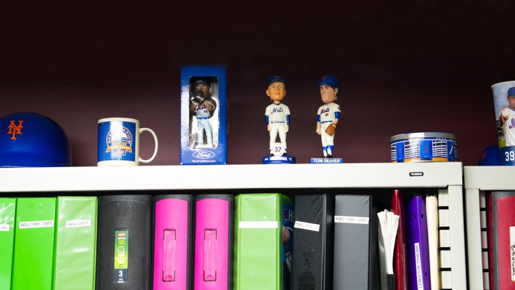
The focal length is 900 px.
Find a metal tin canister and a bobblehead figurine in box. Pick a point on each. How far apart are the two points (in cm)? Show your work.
Metal tin canister: at (423, 147), depth ≈ 180.1 cm
Bobblehead figurine in box: at (204, 116), depth ≈ 195.0 cm
Offset across the image ≈ 45.7 cm
Depth offset = 195.0 − 180.1 = 14.9 cm
Straight-line distance = √(offset across the image² + depth offset²) = √(45.7² + 14.9²) = 48.1 cm
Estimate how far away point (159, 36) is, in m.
2.193
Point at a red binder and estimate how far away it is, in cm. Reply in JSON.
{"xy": [513, 261], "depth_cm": 172.5}
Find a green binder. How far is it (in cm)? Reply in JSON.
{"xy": [75, 262], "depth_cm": 178.2}
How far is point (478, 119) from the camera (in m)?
2.120
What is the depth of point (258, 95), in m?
2.171
